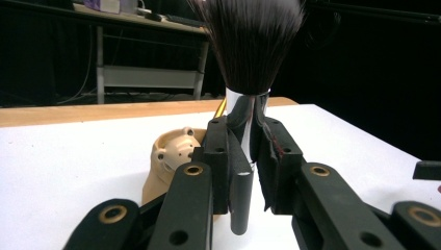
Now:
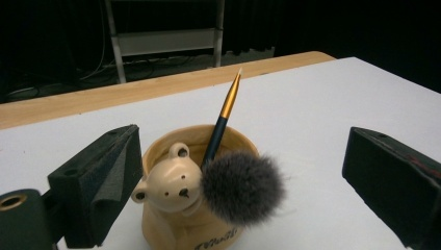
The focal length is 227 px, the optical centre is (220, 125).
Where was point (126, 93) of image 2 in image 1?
[120, 111]
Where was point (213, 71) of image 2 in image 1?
[197, 103]
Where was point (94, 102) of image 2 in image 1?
[92, 115]
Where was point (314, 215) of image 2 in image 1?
hidden
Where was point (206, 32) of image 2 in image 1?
[188, 74]
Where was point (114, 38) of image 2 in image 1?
[100, 68]
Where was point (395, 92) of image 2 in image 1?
[343, 132]
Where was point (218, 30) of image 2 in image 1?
[200, 73]
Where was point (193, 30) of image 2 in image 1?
[177, 71]
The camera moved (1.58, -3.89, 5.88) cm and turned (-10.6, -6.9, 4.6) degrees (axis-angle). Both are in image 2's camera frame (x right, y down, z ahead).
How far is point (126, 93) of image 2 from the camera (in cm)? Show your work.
Same point in image 1: (120, 111)
Lens distortion: small
With the camera's turn undone = (120, 111) rotated by (10.6, 6.9, -4.6) degrees = (147, 76)
Disparity in x = 147 - 126 = 21 px
Pixels from centre = 147 - 220 = -73 px
Depth = (focal length * move right - pixels from centre * move ahead) / disparity = (227 * 1.58 - (-73) * 5.88) / 21 = (358.66 - (-429.24)) / 21 = 787.9 / 21 = 37.5 cm
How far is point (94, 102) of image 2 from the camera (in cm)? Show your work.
Same point in image 1: (92, 115)
Lens distortion: small
With the camera's turn undone = (92, 115) rotated by (10.6, 6.9, -4.6) degrees = (122, 83)
Disparity in x = 122 - 94 = 28 px
Pixels from centre = 122 - 220 = -98 px
Depth = (focal length * move right - pixels from centre * move ahead) / disparity = (227 * 1.58 - (-98) * 5.88) / 28 = (358.66 - (-576.24)) / 28 = 934.9 / 28 = 33.4 cm
